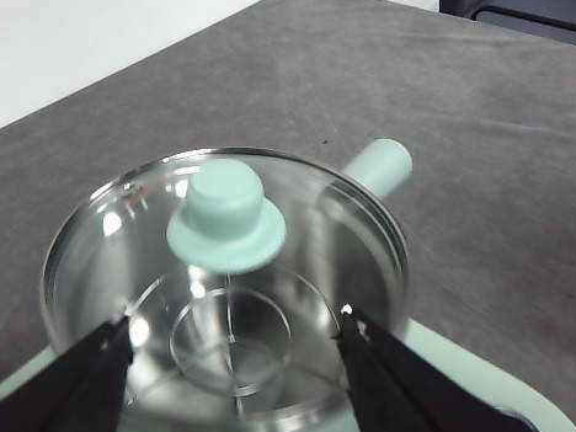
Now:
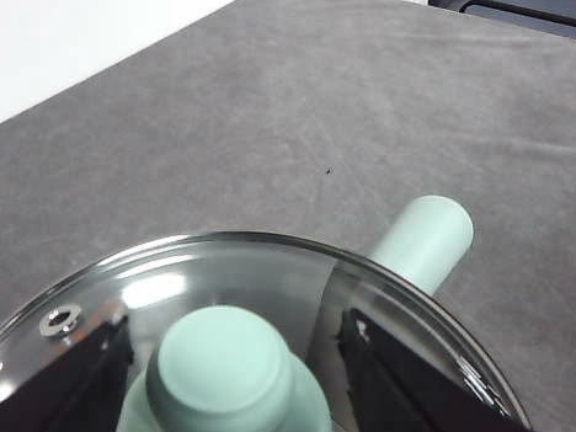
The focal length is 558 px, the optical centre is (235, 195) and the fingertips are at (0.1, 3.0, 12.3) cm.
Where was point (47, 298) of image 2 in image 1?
[123, 179]
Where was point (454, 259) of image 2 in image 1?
[398, 180]
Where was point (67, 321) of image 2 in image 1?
[134, 188]
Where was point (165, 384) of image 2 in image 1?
[194, 188]
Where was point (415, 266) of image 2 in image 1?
[367, 180]
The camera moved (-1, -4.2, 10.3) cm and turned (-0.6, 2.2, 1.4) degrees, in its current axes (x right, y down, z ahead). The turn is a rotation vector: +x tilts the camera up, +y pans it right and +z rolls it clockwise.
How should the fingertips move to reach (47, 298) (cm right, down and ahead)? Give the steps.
Match in image 1: (123, 179)
Lens distortion: small
With the camera's turn undone = (123, 179) rotated by (0.6, -2.2, -1.4) degrees = (100, 176)
Shift in y = 176 - 298 = -122 px
Pixels from centre = 176 - 195 = -19 px
Depth = (focal length * move down - pixels from centre * move ahead) / shift = (558 * (-4.2) - (-19) * 10.3) / (-122) = (-2343.6 - (-195.7)) / (-122) = -2147.9 / (-122) = 17.6 cm
Right of the camera = (x - centre x) * depth / focal length = (47 - 235) * 17.6 / 558 = -5.9 cm
Down from the camera = (y - centre y) * depth / focal length = (298 - 195) * 17.6 / 558 = 3.2 cm
Offset = (right, down, depth) - fingertips = (-5.9, 3.2, 17.6) - (0.1, 3.0, 12.3) = (-6.0, 0.2, 5.3) cm
Between the fingers? no
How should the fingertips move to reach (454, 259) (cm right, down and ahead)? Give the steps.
Match in image 1: (398, 180)
Lens distortion: small
With the camera's turn undone = (398, 180) rotated by (0.6, -2.2, -1.4) degrees = (375, 171)
Shift in y = 171 - 259 = -88 px
Pixels from centre = 171 - 195 = -24 px
Depth = (focal length * move down - pixels from centre * move ahead) / shift = (558 * (-4.2) - (-24) * 10.3) / (-88) = (-2343.6 - (-247.2)) / (-88) = -2096.4 / (-88) = 23.8 cm
Right of the camera = (x - centre x) * depth / focal length = (454 - 235) * 23.8 / 558 = 9.3 cm
Down from the camera = (y - centre y) * depth / focal length = (259 - 195) * 23.8 / 558 = 2.7 cm
Offset = (right, down, depth) - fingertips = (9.3, 2.7, 23.8) - (0.1, 3.0, 12.3) = (9.2, -0.3, 11.5) cm
Between the fingers? no
